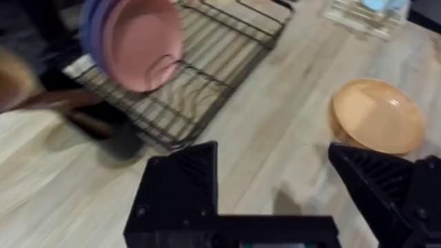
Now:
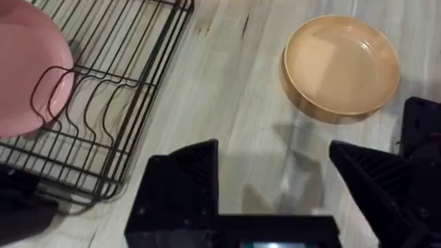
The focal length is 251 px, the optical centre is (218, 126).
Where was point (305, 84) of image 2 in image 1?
[346, 122]
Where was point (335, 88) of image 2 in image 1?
[369, 132]
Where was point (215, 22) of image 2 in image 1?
[285, 61]
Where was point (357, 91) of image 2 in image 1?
[387, 140]
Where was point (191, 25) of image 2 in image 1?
[268, 58]
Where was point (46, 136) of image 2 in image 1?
[143, 101]
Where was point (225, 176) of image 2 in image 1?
[269, 168]
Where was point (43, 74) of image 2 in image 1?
[160, 57]
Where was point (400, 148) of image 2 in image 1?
hidden
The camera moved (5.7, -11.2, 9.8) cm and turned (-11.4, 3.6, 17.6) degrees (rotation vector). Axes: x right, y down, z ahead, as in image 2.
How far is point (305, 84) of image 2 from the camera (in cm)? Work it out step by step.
Same point in image 1: (346, 122)
Lens distortion: small
Without the rotation = (346, 122) rotated by (11.4, -3.6, -17.6) degrees = (316, 36)
Disparity in y = 36 - 84 = -48 px
Pixels from centre = 36 - 126 = -90 px
Depth = (focal length * move down - pixels from centre * move ahead) / disparity = (251 * (-11.2) - (-90) * 9.8) / (-48) = (-2811.2 - (-882)) / (-48) = -1929.2 / (-48) = 40.2 cm
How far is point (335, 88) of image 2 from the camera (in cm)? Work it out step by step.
Same point in image 1: (369, 132)
Lens distortion: small
Without the rotation = (369, 132) rotated by (11.4, -3.6, -17.6) degrees = (340, 39)
Disparity in y = 39 - 88 = -49 px
Pixels from centre = 39 - 126 = -87 px
Depth = (focal length * move down - pixels from centre * move ahead) / disparity = (251 * (-11.2) - (-87) * 9.8) / (-49) = (-2811.2 - (-852.6)) / (-49) = -1958.6 / (-49) = 40.0 cm
